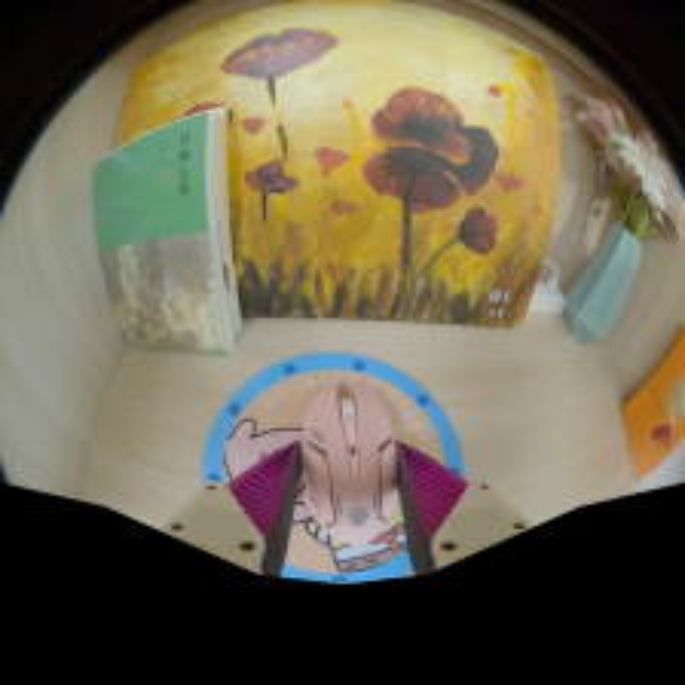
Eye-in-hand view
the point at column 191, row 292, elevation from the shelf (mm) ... 68
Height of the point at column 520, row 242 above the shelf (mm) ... 117
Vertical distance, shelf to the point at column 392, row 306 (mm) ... 27
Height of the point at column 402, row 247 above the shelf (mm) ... 90
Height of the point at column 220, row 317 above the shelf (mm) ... 41
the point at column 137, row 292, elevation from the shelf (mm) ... 73
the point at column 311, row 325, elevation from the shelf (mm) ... 0
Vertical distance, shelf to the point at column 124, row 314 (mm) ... 48
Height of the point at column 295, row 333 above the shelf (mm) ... 0
